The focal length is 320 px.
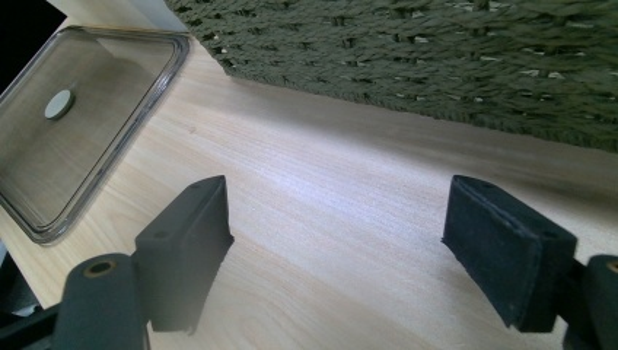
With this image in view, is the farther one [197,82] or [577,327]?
[197,82]

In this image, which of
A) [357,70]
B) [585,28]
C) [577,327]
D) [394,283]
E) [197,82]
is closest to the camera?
[577,327]

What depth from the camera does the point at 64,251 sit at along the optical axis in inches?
8.84

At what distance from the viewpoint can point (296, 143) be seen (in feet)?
0.586

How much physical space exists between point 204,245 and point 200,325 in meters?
0.096

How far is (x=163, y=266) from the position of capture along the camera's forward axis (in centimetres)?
6.7

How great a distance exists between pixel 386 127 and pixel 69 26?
48.1cm

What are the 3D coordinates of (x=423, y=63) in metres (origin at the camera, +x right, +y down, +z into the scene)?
(0.045, -0.043, 0.123)

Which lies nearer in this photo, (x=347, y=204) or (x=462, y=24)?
(x=462, y=24)

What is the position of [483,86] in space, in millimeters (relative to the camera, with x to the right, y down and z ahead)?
(65, -32, 117)

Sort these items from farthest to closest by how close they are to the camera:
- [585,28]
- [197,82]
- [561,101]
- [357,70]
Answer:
1. [197,82]
2. [357,70]
3. [561,101]
4. [585,28]

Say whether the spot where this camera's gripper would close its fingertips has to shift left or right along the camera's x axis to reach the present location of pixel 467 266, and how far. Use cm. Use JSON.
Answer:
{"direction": "right", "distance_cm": 3.6}

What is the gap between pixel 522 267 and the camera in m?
0.067

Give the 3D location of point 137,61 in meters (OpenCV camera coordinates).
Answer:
(-0.162, -0.107, 0.300)

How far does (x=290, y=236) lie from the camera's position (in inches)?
6.11

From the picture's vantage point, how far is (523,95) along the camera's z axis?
111 mm

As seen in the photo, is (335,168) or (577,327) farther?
(335,168)

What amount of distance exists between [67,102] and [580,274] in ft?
1.329

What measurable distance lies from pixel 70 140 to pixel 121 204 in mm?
124

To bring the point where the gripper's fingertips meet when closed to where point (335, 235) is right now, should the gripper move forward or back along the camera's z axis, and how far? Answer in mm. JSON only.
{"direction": "forward", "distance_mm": 34}

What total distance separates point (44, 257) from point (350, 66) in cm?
25.5

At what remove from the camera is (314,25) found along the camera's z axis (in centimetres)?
13.6

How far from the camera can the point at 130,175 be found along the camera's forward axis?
23.1cm

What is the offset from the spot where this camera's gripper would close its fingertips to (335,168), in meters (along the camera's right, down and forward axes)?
(0.005, -0.009, 0.048)

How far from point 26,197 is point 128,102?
122mm

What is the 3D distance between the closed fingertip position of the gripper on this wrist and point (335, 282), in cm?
4.7

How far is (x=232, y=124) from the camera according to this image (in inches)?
8.19
